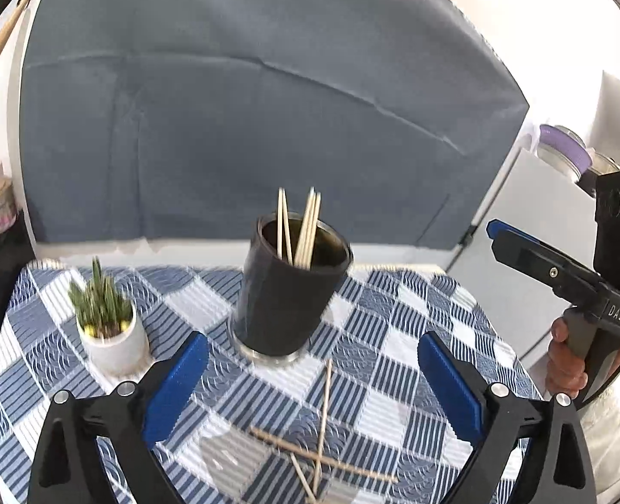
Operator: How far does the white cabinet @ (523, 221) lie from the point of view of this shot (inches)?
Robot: 26.7 inches
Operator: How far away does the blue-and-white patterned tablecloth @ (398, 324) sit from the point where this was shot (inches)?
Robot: 18.2 inches
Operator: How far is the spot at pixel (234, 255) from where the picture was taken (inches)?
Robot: 19.5 inches
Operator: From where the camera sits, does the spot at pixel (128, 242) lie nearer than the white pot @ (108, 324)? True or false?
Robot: false
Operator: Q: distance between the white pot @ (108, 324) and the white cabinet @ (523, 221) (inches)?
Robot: 41.5 inches
